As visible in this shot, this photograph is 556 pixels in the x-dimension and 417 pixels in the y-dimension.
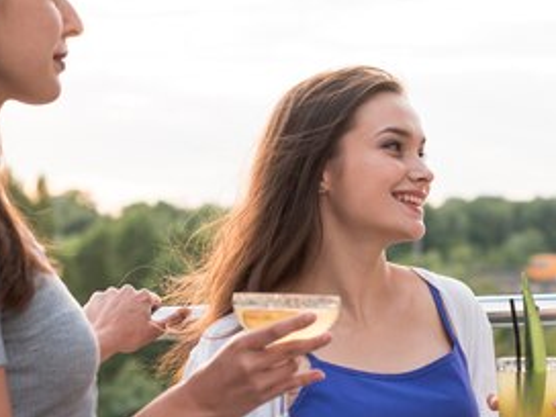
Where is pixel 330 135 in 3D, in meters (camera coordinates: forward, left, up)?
(2.70, -0.08, 0.11)

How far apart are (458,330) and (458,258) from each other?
228 ft

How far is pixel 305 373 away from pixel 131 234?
50388mm

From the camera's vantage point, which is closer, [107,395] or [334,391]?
[334,391]

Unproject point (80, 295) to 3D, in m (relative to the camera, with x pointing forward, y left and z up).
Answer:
(54.80, 6.12, -2.71)

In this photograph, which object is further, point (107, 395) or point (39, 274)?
point (107, 395)

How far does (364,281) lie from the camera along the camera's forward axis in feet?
8.88

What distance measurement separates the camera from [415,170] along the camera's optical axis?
8.78 feet

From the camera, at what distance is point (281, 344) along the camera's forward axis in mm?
1993

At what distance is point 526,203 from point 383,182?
75.8m

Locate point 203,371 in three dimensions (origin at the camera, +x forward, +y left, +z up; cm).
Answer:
(195, 8, -18)

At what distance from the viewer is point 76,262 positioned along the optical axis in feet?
168

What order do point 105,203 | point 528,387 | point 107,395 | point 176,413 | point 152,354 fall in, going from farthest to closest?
point 105,203 > point 107,395 > point 152,354 > point 528,387 > point 176,413

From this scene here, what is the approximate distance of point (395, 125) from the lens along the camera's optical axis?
2.69 meters

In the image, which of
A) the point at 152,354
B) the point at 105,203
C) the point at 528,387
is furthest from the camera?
the point at 105,203

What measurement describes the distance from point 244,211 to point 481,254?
234 ft

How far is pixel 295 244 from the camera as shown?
2714mm

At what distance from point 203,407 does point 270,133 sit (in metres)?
0.88

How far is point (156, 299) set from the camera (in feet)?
8.35

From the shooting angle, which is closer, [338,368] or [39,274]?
[39,274]

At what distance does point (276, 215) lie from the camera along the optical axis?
2738 millimetres

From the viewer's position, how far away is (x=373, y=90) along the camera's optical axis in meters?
2.72

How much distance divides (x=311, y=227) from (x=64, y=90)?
0.66 m
